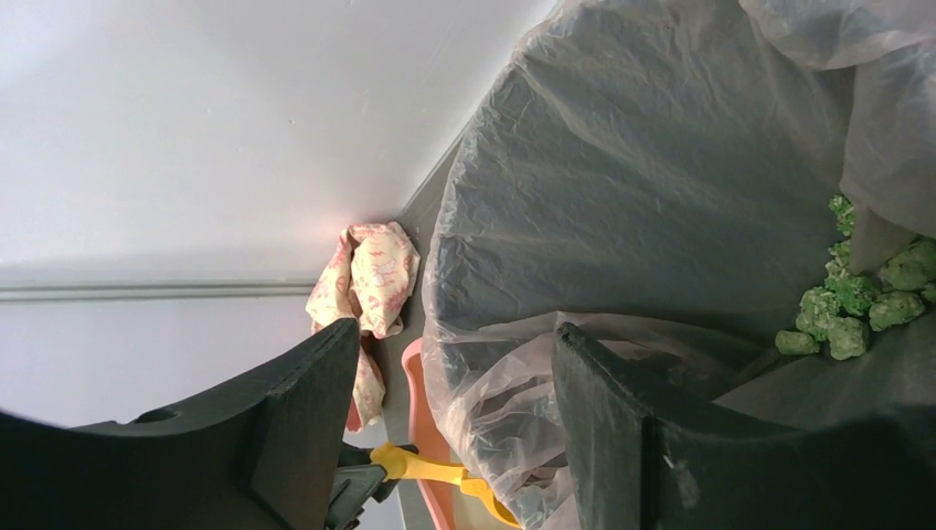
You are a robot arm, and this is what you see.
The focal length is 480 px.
Relative to my fingers, the yellow scoop handle is on my left.
Looking through the camera, the yellow scoop handle is about 47.3 centimeters away.
